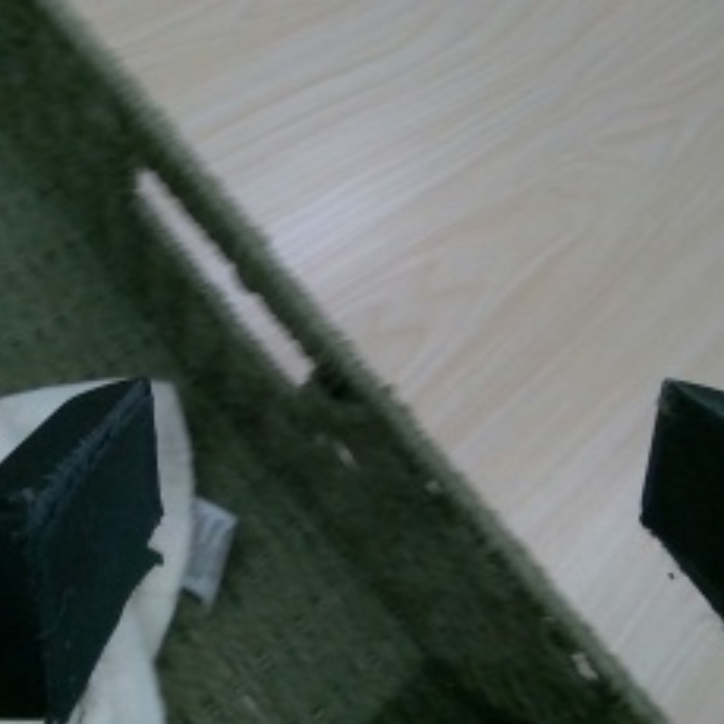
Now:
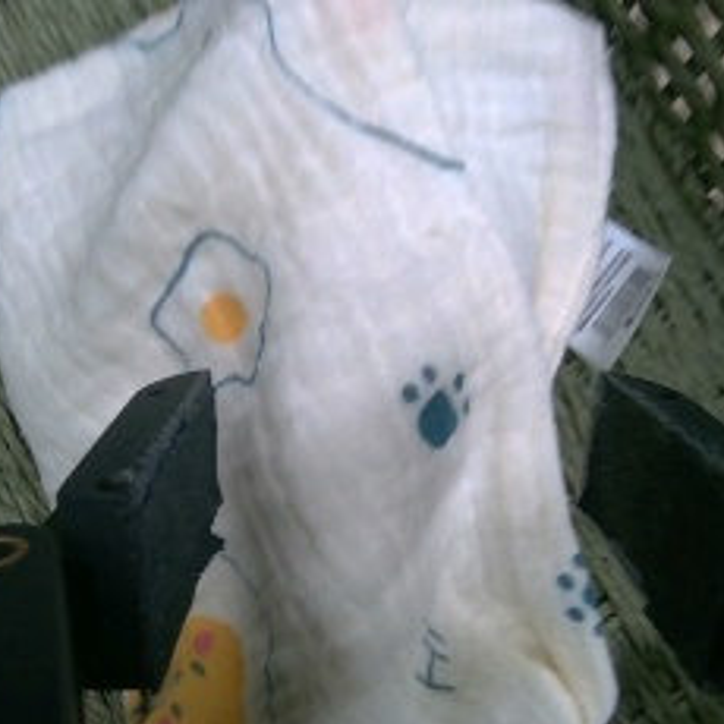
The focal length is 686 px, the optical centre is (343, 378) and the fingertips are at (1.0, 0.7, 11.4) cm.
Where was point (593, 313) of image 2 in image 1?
[204, 565]
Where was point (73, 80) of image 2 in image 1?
out of view
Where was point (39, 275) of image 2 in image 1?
out of view
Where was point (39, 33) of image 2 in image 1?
out of view
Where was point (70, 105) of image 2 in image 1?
out of view
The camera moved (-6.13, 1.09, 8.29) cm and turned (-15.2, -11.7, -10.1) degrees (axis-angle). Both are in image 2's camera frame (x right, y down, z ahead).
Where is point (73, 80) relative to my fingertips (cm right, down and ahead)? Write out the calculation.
In image 1: out of view, so can't triangulate
Depth ~ 12.4 cm
Right of the camera = (x - centre x) * depth / focal length = (73 - 343) * 12.4 / 686 = -4.9 cm
Down from the camera = (y - centre y) * depth / focal length = (80 - 378) * 12.4 / 686 = -5.4 cm
From the fingertips = (right, down, depth) - fingertips = (-4.9, -5.4, 12.4) - (1.0, 0.7, 11.4) = (-5.9, -6.1, 1.0) cm
Between the fingers? no
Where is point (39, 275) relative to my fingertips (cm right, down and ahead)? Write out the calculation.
In image 1: out of view, so can't triangulate
Depth ~ 12.3 cm
Right of the camera = (x - centre x) * depth / focal length = (39 - 343) * 12.3 / 686 = -5.5 cm
Down from the camera = (y - centre y) * depth / focal length = (275 - 378) * 12.3 / 686 = -1.8 cm
From the fingertips = (right, down, depth) - fingertips = (-5.5, -1.8, 12.3) - (1.0, 0.7, 11.4) = (-6.5, -2.5, 0.9) cm
Between the fingers? no
